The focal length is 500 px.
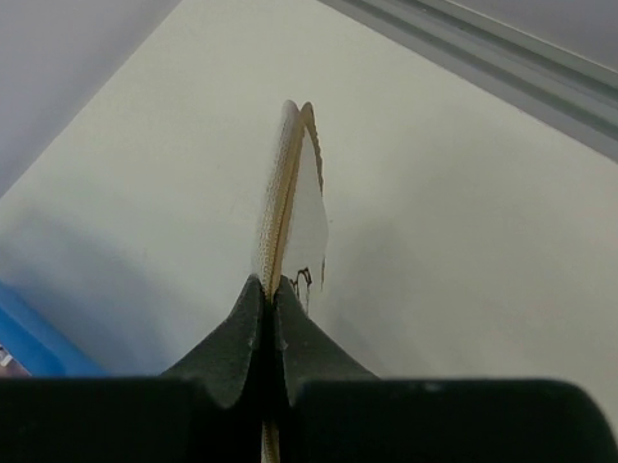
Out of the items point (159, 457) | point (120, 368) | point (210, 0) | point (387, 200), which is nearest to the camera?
point (159, 457)

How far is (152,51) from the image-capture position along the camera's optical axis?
23.32 inches

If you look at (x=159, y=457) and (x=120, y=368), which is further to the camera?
(x=120, y=368)

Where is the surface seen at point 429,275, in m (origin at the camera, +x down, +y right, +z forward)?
(0.028, 0.076, 0.325)

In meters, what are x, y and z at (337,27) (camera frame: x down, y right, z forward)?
(-0.189, 0.026, 0.460)

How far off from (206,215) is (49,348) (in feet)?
0.610

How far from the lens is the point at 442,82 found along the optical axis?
1.249 ft

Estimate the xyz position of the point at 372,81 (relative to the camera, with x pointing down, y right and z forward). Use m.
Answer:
(-0.124, 0.052, 0.412)

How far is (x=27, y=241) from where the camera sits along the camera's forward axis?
1.827 feet

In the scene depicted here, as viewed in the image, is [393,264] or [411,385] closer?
[411,385]

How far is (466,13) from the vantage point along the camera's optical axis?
1.401 ft

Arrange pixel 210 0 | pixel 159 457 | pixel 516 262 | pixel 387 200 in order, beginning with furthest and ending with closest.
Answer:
pixel 210 0 > pixel 387 200 > pixel 516 262 > pixel 159 457

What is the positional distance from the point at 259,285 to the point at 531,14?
1.166 feet

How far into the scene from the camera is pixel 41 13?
55.0cm

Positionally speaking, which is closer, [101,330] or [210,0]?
[101,330]

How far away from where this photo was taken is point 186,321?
40.1cm

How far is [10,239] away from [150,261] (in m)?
0.250

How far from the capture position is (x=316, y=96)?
435mm

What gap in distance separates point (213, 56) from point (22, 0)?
0.230m

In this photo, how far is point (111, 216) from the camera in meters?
0.502

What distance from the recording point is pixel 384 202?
36.1cm

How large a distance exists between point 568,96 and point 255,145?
24.6cm

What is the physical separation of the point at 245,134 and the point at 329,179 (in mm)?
111
